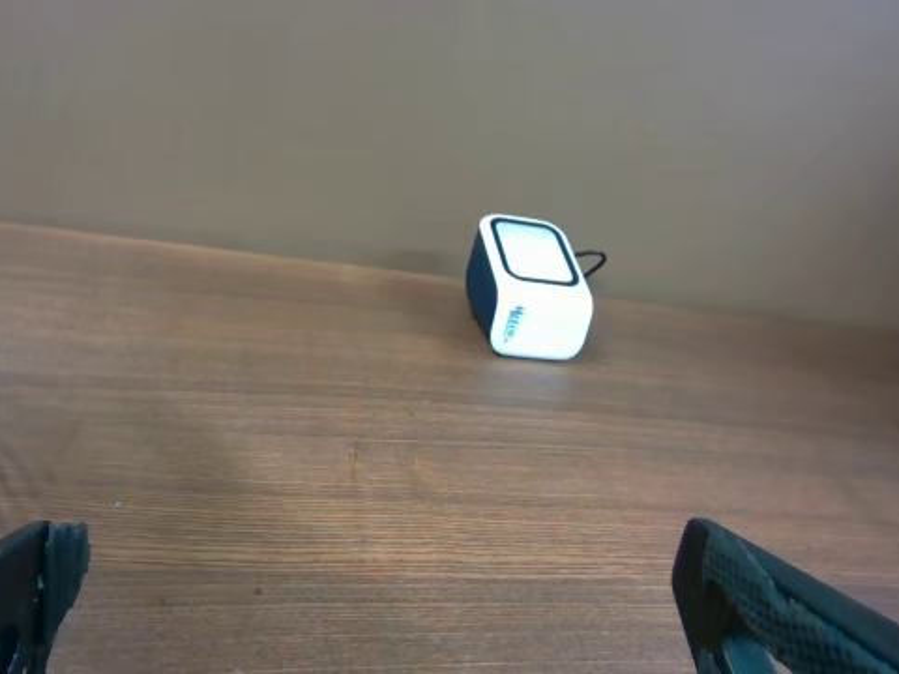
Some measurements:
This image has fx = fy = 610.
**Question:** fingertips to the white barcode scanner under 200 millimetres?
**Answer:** no

